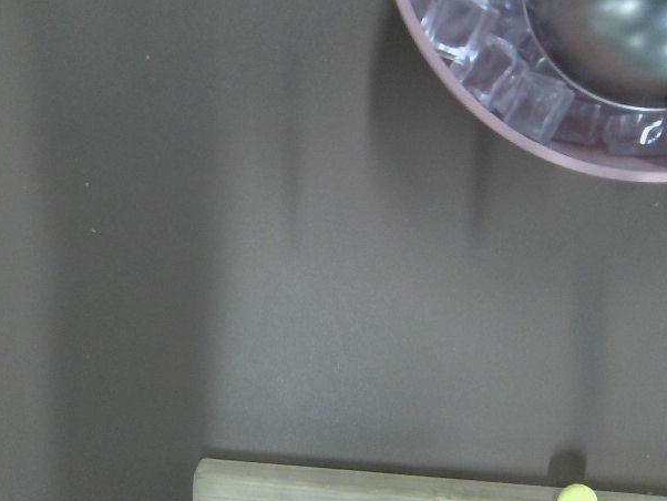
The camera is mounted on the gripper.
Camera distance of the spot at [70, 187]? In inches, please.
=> 11.0 in
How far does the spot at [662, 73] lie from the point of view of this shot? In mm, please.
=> 166 mm
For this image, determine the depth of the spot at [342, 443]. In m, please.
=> 0.307 m
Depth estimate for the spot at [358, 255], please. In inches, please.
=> 11.2 in
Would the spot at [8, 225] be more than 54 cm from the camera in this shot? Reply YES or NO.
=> NO
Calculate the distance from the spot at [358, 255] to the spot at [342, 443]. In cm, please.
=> 11.5 cm
